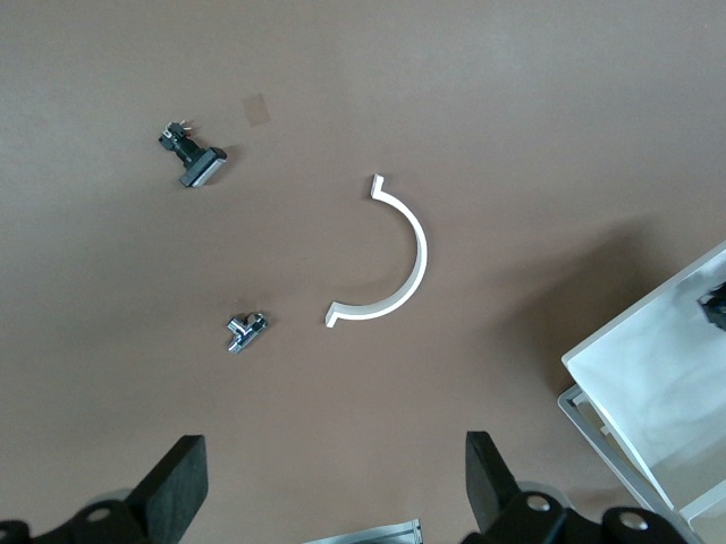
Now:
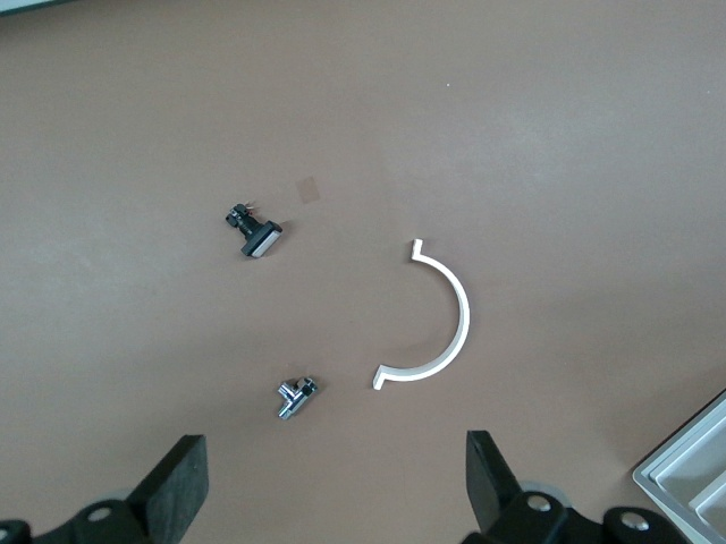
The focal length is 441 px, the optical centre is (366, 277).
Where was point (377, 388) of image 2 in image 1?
[329, 325]
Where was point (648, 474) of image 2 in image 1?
[571, 400]
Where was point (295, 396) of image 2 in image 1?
[245, 331]
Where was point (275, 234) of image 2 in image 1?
[218, 162]
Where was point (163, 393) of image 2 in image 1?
[102, 327]
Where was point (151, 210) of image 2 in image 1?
[65, 123]
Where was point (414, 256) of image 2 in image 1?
[374, 194]
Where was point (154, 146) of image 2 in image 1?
[58, 39]
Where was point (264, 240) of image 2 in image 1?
[206, 170]
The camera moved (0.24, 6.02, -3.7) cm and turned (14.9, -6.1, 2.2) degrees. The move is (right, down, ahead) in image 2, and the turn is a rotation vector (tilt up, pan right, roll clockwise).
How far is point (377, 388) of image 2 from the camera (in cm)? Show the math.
Match in image 1: (329, 325)
Lens distortion: small
Without the rotation = (329, 325) rotated by (-14.9, 6.1, -2.2) degrees = (380, 448)
Shift in y = 448 - 388 = 60 px
Pixels from centre = 448 - 277 = 171 px
Depth = (focal length * move down - pixels from centre * move ahead) / shift = (441 * 6.02 - 171 * (-3.7)) / 60 = (2654.82 - (-632.7)) / 60 = 3287.52 / 60 = 54.8 cm
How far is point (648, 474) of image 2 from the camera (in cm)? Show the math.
Match in image 1: (571, 400)
Lens distortion: small
Without the rotation = (571, 400) rotated by (-14.9, 6.1, -2.2) degrees = (669, 539)
Shift in y = 539 - 474 = 65 px
Pixels from centre = 539 - 277 = 262 px
Depth = (focal length * move down - pixels from centre * move ahead) / shift = (441 * 6.02 - 262 * (-3.7)) / 65 = (2654.82 - (-969.4)) / 65 = 3624.22 / 65 = 55.8 cm
